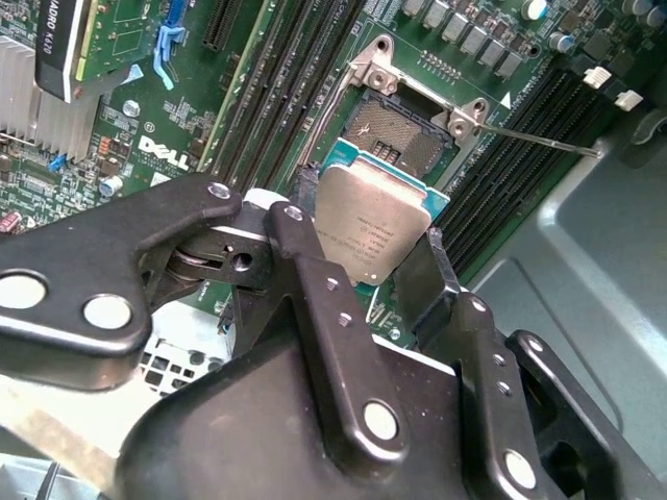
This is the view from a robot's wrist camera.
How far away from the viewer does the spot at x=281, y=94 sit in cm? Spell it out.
Nineteen centimetres.
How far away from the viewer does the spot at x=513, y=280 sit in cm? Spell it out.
Twenty-three centimetres.
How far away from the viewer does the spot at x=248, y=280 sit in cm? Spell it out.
Eleven centimetres.
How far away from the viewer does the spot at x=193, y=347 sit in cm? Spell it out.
Thirty-one centimetres.
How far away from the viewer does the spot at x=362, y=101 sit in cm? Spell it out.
Twenty centimetres.
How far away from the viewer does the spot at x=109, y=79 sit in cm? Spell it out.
Sixteen centimetres.
